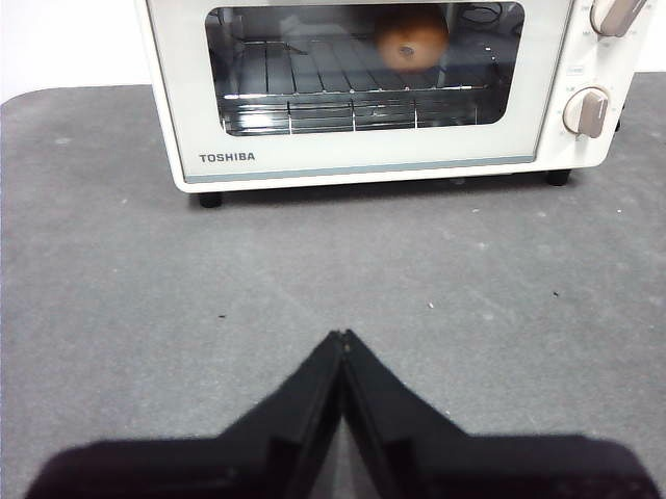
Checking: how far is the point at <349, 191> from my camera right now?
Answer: About 43.2 centimeters.
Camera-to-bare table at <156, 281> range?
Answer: About 32.8 centimeters.
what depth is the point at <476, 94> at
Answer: About 36.8 centimeters.
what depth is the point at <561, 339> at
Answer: About 28.1 centimeters.
